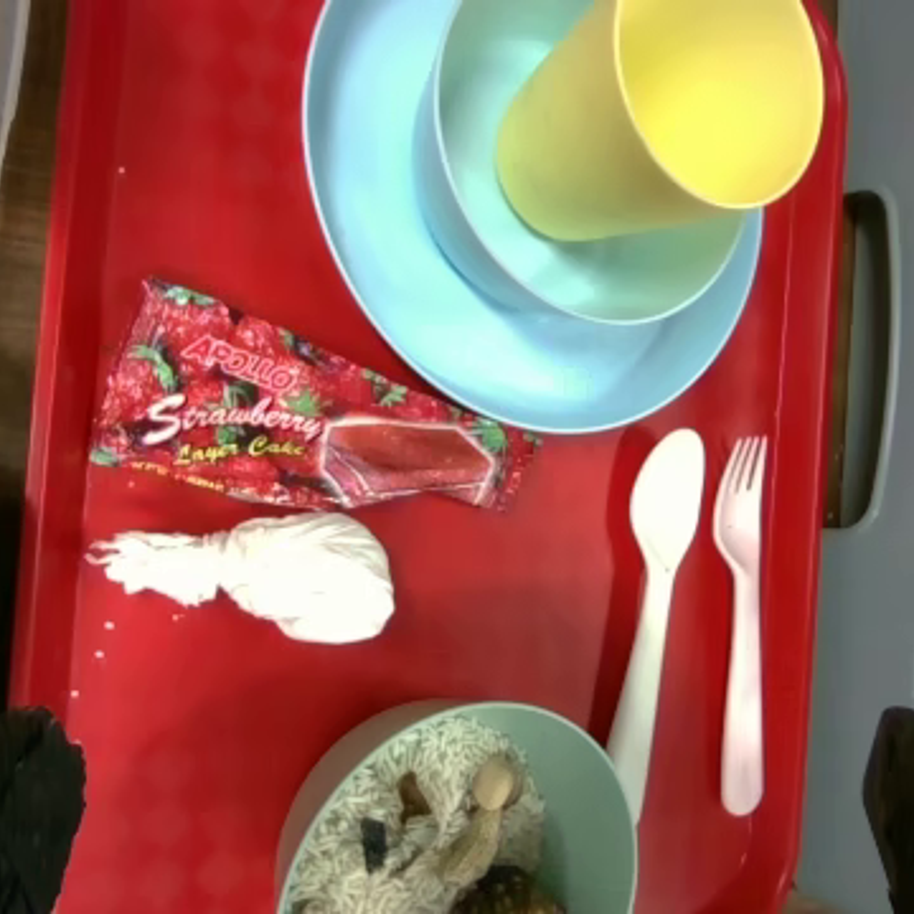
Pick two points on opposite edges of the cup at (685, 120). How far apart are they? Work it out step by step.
Physical size: about 9.8 cm
Endpoints: (503, 120), (821, 120)
Size in pixels = 821 - 503 = 318 px
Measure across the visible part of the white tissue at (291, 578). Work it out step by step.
Physical size: about 7.8 cm
Endpoints: (112, 578), (389, 578)
Size in pixels = 389 - 112 = 277 px
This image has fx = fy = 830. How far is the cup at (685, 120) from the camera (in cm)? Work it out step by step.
Depth = focal length * physical size / size in pixels = 830 * 9.8 / 318 = 25.6 cm
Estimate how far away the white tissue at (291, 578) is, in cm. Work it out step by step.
Depth = focal length * physical size / size in pixels = 830 * 7.8 / 277 = 23.4 cm
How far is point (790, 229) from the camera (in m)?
0.35
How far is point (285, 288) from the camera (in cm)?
26.3
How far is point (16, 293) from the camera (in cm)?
23.2
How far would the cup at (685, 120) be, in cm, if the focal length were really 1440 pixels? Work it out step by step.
Depth = focal length * physical size / size in pixels = 1440 * 9.8 / 318 = 44.4 cm
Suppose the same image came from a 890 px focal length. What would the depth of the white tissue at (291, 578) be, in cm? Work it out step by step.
Depth = focal length * physical size / size in pixels = 890 * 7.8 / 277 = 25.1 cm
